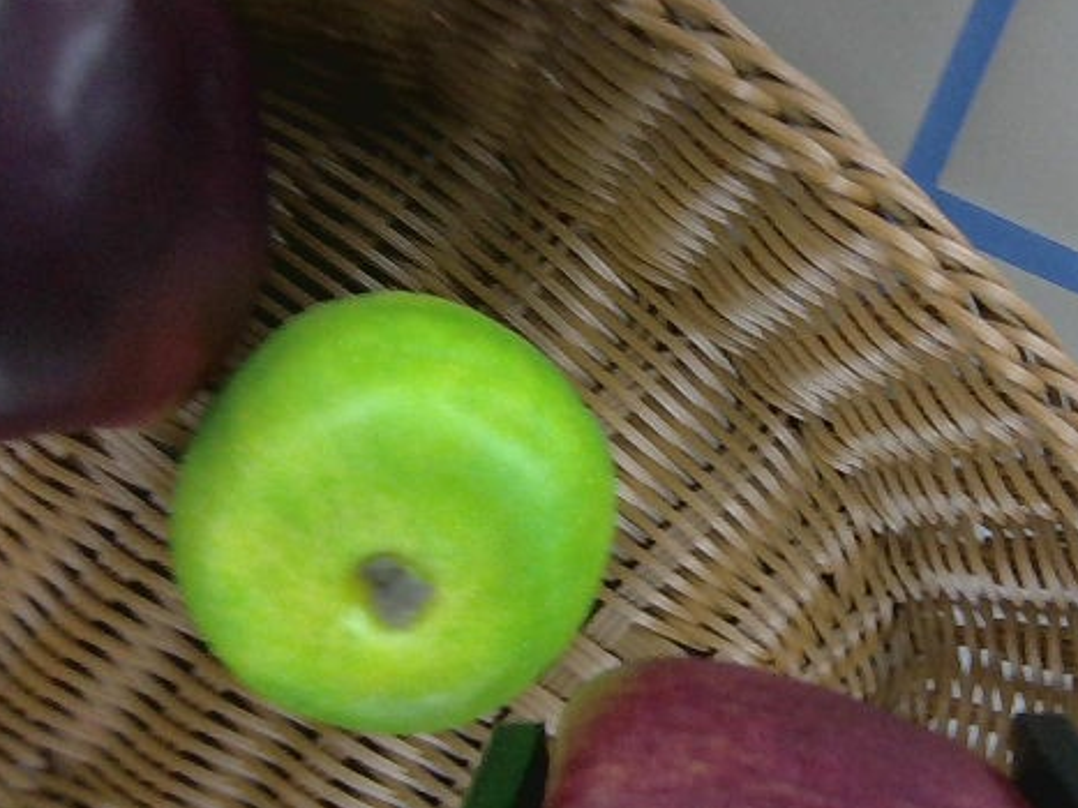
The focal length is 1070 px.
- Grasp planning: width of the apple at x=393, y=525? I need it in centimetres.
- About 7.4cm across.
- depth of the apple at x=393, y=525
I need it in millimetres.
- Approximately 177mm.
